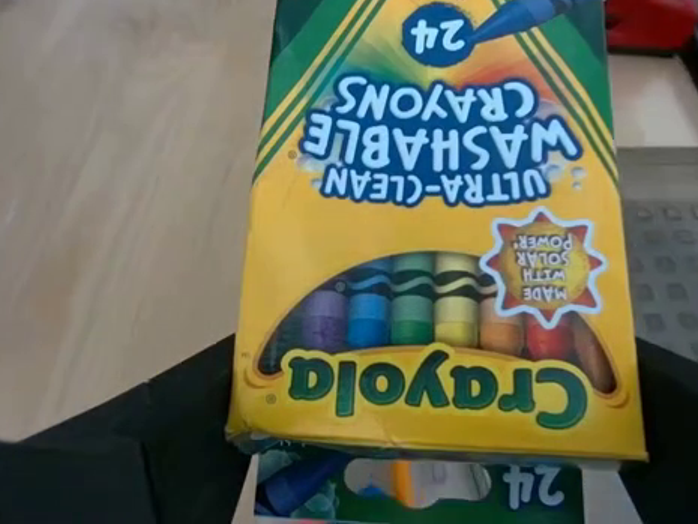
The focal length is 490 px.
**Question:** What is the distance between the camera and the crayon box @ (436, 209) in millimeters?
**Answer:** 87 mm.

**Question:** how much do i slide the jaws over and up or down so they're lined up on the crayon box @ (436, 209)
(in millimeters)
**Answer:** Right: 1 mm and up: 33 mm.

